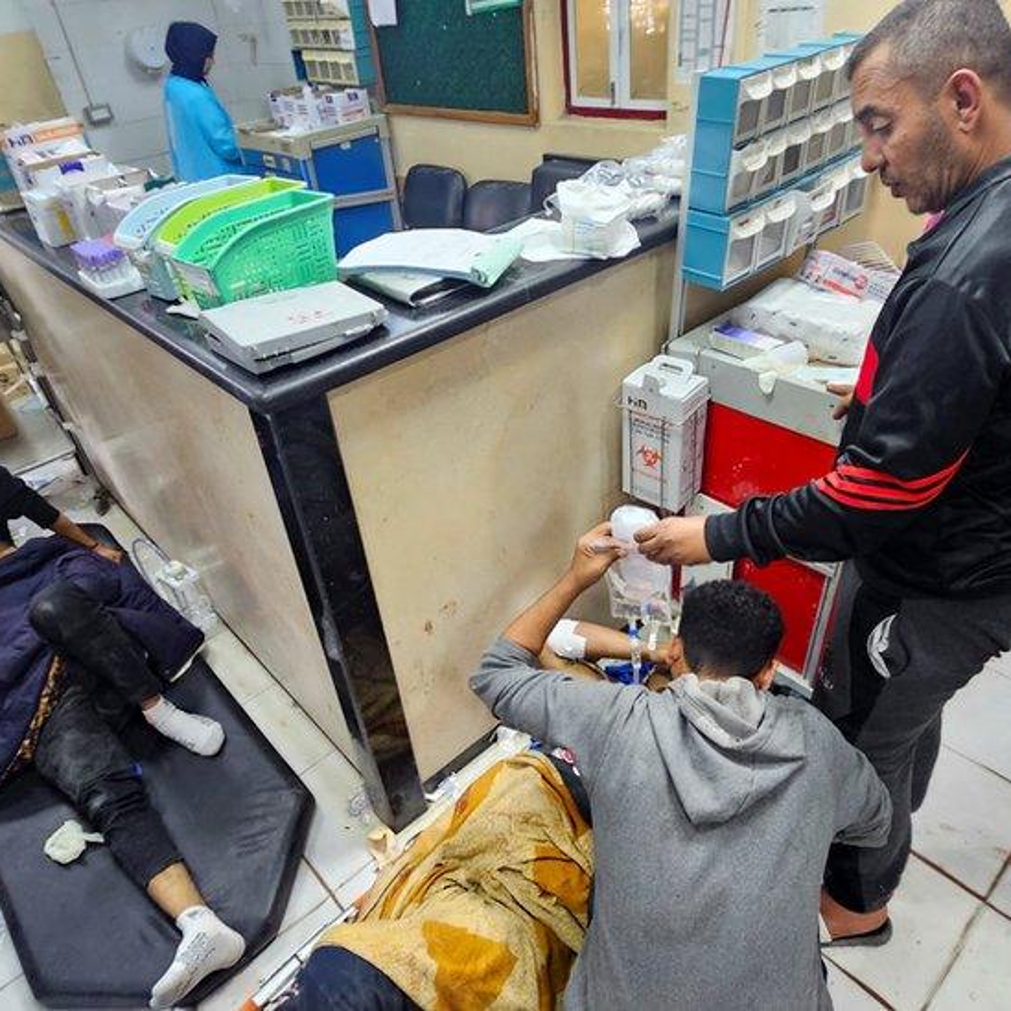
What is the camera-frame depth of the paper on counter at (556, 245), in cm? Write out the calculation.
Edges: (509, 235), (639, 235)
Physical size across the line of sight ~ 28.0 cm
Size in the image = 639 - 509 = 130 px
Focal length ~ 750 px
Distance = focal length * physical size / size in the image = 750 * 28.0 / 130 = 161.5 cm
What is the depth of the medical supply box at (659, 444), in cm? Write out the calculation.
Edges: (670, 355), (656, 509)
Physical size across the line of sight ~ 36.3 cm
Size in the image = sqrt((670 - 656)**2 + (509 - 355)**2) = 155 px
Distance = focal length * physical size / size in the image = 750 * 36.3 / 155 = 175.6 cm
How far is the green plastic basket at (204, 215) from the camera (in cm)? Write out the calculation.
Edges: (288, 178), (186, 304)
Physical size across the line of sight ~ 31.7 cm
Size in the image = sqrt((288 - 186)**2 + (304 - 178)**2) = 162 px
Distance = focal length * physical size / size in the image = 750 * 31.7 / 162 = 146.8 cm
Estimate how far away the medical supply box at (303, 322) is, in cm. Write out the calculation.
Edges: (211, 349), (379, 302)
Physical size across the line of sight ~ 29.0 cm
Size in the image = sqrt((379 - 211)**2 + (349 - 302)**2) = 174 px
Distance = focal length * physical size / size in the image = 750 * 29.0 / 174 = 125.0 cm
